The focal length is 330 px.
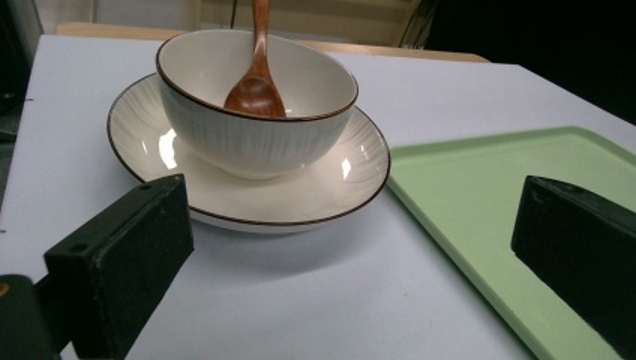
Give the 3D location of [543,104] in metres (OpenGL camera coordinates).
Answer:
(0.364, 0.123, -0.522)

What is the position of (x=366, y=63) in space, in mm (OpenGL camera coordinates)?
(69, 166, -462)

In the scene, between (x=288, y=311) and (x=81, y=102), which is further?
(x=81, y=102)

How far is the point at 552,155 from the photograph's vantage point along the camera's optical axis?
37.3 cm

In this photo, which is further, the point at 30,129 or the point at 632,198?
the point at 632,198

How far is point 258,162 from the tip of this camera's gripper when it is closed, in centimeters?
7.2

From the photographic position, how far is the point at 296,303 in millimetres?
167

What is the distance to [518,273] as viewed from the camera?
0.708ft

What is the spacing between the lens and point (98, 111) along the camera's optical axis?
24.4cm

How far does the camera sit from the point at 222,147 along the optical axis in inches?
6.38

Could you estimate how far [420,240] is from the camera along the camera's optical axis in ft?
0.723

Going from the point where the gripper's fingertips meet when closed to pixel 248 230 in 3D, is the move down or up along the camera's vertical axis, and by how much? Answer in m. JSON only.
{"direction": "down", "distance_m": 0.023}

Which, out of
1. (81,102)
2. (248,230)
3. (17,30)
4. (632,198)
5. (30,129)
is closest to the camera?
(248,230)

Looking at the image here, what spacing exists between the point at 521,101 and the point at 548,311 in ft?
1.333

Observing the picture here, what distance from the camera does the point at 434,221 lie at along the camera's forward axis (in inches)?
9.34

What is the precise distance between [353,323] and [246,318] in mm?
54

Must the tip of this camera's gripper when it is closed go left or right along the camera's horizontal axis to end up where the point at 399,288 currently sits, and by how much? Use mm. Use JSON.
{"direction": "right", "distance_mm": 37}

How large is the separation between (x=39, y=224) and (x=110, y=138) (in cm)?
5.6

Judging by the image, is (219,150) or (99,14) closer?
(219,150)

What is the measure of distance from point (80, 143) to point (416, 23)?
1867mm

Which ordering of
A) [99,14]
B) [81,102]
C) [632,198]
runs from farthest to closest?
[99,14] → [632,198] → [81,102]

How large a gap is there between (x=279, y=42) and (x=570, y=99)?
1.944ft

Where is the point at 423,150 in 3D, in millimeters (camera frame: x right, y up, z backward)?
(96, 27, -295)

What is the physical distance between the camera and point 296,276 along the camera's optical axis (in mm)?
179

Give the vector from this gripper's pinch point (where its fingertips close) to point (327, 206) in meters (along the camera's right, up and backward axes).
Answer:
(-0.004, -0.015, -0.096)

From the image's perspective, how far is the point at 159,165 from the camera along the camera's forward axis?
8.06 inches

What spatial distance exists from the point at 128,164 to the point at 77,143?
74mm
